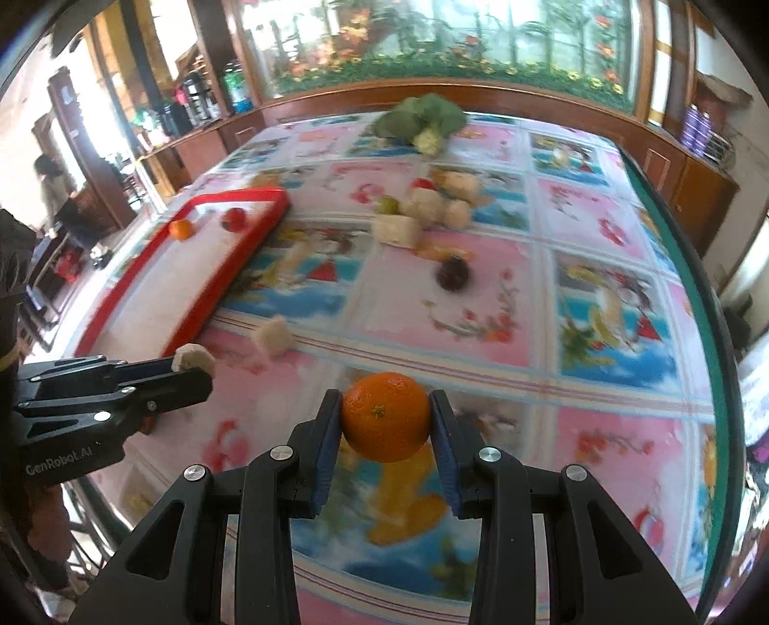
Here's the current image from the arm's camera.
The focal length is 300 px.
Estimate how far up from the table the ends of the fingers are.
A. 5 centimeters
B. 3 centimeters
A
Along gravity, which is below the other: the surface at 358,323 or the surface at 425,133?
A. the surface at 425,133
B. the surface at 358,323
B
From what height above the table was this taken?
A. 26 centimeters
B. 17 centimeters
B
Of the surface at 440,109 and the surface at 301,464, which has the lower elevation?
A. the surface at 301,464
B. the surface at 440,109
B
